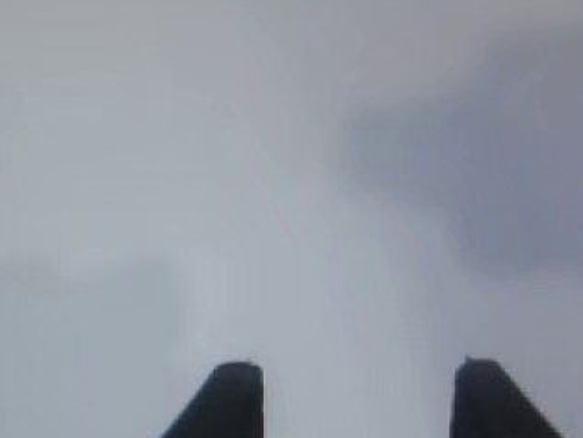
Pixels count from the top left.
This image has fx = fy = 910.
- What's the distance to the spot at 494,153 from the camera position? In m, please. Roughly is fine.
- The spot at 494,153 sits about 0.25 m away.
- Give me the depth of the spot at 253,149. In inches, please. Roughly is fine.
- The spot at 253,149 sits about 10 in away.
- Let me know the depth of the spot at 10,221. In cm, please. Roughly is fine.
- Looks like 26 cm.
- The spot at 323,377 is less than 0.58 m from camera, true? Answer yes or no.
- yes
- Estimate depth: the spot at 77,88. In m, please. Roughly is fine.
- 0.27 m from the camera.
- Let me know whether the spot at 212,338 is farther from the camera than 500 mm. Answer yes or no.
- no
